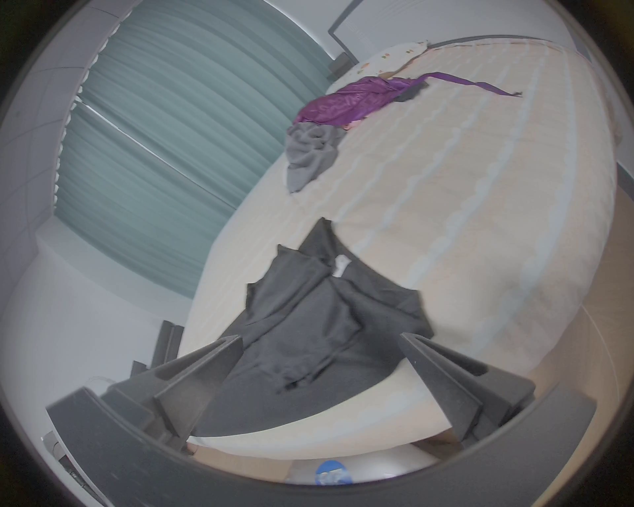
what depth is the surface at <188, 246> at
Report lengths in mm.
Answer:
1634
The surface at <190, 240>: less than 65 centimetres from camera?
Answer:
no
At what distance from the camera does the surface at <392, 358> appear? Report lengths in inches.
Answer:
4.6
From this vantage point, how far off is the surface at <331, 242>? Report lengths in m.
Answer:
0.233
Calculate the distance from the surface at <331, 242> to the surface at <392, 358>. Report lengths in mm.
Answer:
158
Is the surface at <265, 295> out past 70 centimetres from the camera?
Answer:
no
